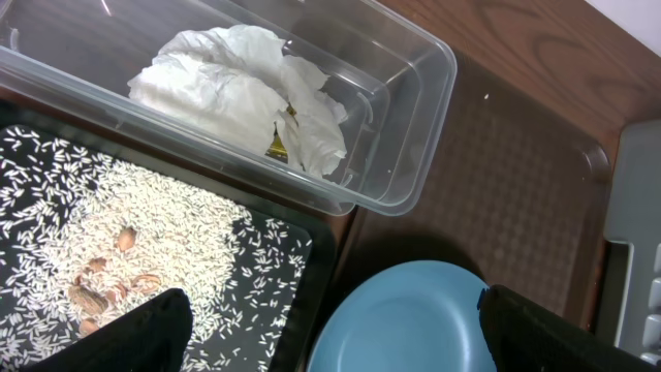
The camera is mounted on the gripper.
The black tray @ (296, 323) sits 21 cm from the gripper's fingertips.
